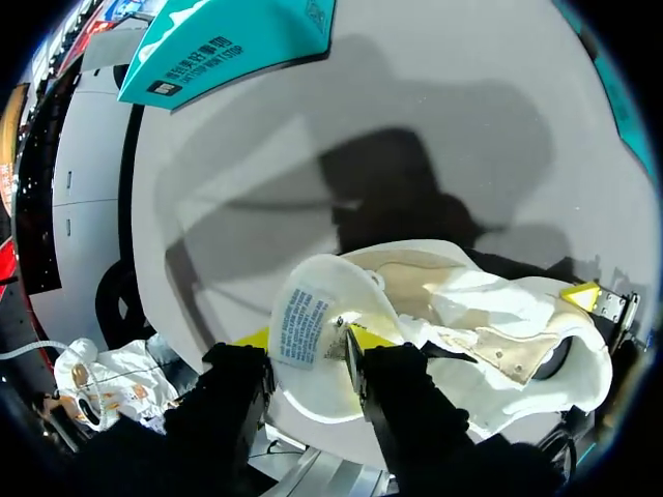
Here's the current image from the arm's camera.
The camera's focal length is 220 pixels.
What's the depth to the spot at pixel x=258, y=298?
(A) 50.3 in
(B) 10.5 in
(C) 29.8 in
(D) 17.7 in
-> B
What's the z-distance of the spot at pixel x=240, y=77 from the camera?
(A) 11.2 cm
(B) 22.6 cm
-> B
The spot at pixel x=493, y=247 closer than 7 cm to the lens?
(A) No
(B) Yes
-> A
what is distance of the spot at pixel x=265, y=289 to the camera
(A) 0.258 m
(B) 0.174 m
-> A
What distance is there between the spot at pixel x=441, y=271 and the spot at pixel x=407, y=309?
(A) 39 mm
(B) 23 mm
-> A
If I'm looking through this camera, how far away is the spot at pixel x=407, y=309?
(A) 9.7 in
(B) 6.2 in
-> B
